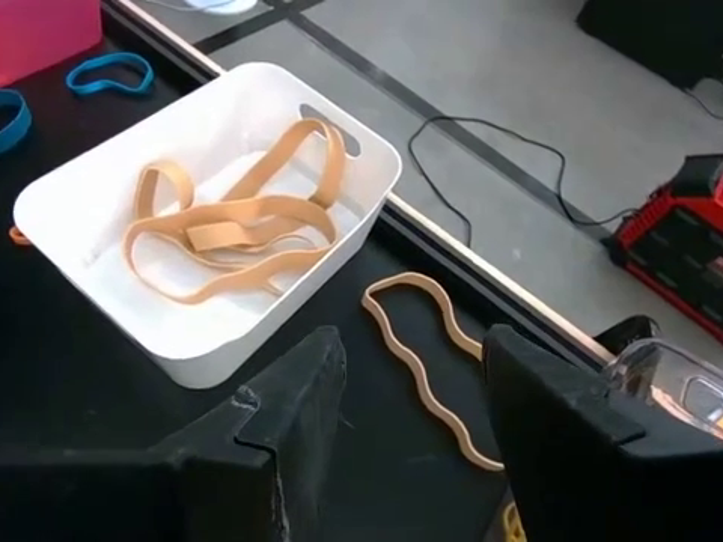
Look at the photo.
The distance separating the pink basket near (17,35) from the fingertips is 17 inches.
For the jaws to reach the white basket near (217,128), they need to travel 5 inches left, 1 inch up and 10 inches forward.
